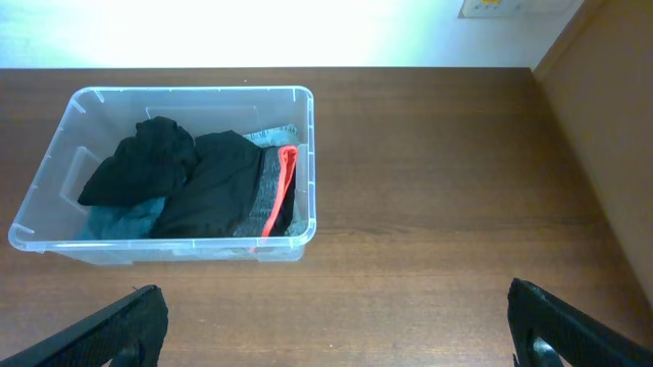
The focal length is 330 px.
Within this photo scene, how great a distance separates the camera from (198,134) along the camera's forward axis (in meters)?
0.63

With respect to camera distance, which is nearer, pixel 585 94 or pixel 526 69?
pixel 585 94

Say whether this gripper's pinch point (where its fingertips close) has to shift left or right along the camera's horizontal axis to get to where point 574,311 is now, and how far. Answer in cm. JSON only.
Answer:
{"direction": "right", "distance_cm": 5.4}

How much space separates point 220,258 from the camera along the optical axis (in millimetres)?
527

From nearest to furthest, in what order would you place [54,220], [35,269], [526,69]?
1. [54,220]
2. [35,269]
3. [526,69]

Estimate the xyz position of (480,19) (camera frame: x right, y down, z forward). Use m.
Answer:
(0.333, -0.346, 0.699)

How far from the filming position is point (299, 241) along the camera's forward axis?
1.376 ft

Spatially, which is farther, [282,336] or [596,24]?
[596,24]

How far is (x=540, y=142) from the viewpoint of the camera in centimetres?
69.3

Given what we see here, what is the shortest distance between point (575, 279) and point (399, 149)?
0.37 meters

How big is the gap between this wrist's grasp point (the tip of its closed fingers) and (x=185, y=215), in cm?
43.8

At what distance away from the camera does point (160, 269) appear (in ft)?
1.73

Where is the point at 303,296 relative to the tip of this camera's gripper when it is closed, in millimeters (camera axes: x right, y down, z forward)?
(-31, 142, 420)

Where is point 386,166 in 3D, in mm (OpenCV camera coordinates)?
(122, -31, 646)

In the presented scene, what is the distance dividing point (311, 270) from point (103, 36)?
2.152 ft

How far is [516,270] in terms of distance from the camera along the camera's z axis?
548 millimetres

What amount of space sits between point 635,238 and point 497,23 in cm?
48.8

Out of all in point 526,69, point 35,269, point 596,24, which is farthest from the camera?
point 526,69

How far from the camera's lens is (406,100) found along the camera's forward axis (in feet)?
2.43

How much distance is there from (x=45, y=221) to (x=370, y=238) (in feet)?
1.58

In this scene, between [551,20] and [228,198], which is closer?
[228,198]

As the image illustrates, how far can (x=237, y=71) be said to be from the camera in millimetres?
769

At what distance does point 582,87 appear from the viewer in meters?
0.69

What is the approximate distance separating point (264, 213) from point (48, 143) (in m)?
0.50

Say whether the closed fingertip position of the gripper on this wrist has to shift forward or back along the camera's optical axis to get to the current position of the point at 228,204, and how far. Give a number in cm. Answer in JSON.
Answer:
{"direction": "forward", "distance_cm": 39.7}

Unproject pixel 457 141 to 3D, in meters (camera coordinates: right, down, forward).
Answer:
(0.277, -0.085, 0.684)

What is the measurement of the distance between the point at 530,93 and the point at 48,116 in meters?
1.06
